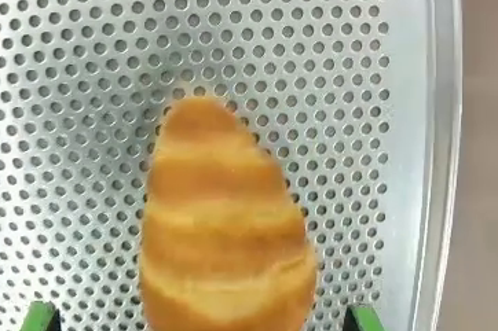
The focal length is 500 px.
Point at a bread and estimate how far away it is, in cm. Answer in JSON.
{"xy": [226, 254], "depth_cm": 16.6}
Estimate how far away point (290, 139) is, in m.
0.203
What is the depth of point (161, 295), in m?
0.173
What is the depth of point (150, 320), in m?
0.186
